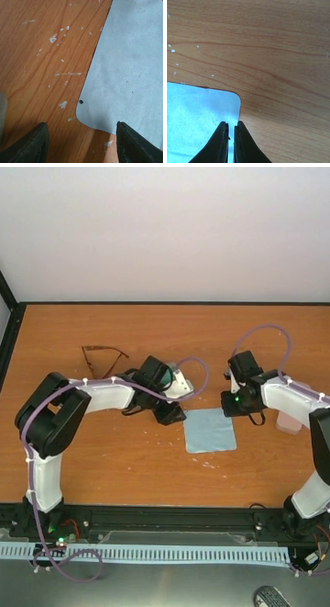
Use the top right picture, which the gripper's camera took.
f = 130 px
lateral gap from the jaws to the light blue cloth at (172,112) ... 2.3 inches to the left.
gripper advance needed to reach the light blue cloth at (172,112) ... 1.2 inches.
